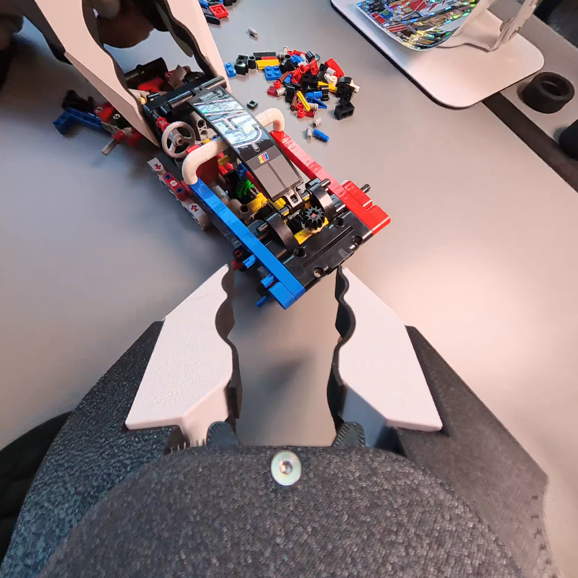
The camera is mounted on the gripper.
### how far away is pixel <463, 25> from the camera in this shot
Looks like 9.0 inches.

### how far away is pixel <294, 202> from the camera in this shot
Looks like 5.9 inches.

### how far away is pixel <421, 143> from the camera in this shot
Looks like 9.7 inches.

